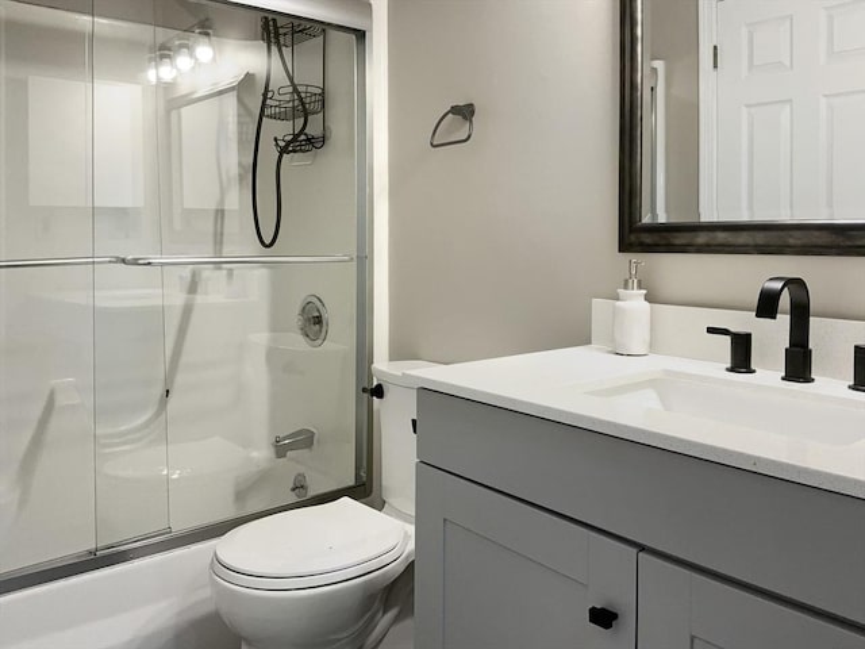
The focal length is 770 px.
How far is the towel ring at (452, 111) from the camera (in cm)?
205.3
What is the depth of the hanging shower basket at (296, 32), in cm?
221.9
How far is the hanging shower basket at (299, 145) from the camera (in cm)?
225.6
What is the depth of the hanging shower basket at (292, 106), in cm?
224.2
